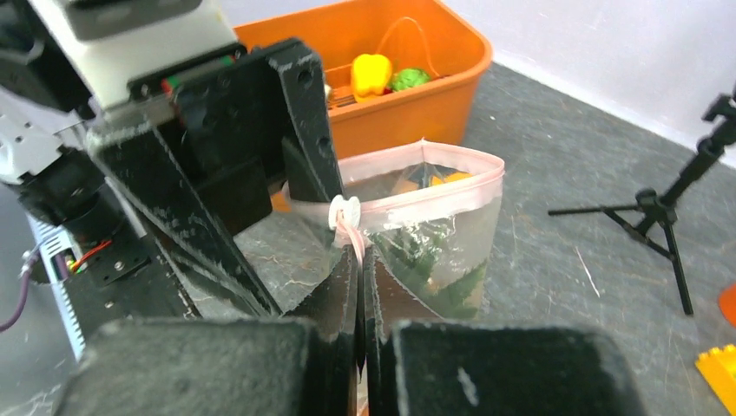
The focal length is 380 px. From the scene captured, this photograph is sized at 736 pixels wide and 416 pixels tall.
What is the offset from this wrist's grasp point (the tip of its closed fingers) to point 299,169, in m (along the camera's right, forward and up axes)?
(-0.030, 0.028, 0.036)

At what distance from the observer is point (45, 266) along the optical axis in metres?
0.514

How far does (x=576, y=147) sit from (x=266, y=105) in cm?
57.4

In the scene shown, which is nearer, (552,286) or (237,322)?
(237,322)

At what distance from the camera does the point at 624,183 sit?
54.4 centimetres

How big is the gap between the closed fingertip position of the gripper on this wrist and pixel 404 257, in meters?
0.030

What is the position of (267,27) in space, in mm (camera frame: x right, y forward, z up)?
(-151, 573, 280)

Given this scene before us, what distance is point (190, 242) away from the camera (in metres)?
0.147

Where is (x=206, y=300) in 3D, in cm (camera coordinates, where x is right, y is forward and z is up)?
(-20.1, 47.0, -11.4)

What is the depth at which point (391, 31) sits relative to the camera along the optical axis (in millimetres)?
650

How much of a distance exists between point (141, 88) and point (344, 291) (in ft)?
0.369

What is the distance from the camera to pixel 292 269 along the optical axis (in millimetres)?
488

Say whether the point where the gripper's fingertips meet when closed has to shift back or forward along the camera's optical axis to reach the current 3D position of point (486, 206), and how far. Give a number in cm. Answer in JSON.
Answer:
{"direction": "forward", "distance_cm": 2.3}

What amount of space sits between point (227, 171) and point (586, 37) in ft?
2.275

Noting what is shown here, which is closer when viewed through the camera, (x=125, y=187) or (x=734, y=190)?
(x=125, y=187)

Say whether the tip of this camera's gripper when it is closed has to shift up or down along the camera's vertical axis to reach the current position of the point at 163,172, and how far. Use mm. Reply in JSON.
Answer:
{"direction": "up", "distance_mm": 30}

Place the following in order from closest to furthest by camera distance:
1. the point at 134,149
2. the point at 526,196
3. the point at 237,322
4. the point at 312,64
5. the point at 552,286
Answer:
the point at 237,322 → the point at 134,149 → the point at 312,64 → the point at 552,286 → the point at 526,196

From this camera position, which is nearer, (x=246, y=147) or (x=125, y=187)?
(x=125, y=187)

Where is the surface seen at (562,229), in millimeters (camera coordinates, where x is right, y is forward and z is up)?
(264, 501, -27)

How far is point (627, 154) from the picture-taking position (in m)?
0.580

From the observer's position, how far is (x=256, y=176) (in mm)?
190

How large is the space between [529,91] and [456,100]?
0.972 ft

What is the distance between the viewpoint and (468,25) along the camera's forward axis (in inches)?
20.47

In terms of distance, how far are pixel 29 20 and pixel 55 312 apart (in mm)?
432

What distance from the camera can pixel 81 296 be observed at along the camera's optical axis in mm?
475

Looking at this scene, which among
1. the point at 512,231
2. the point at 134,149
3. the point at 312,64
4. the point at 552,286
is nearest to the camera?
the point at 134,149

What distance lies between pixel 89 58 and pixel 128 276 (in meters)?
0.443
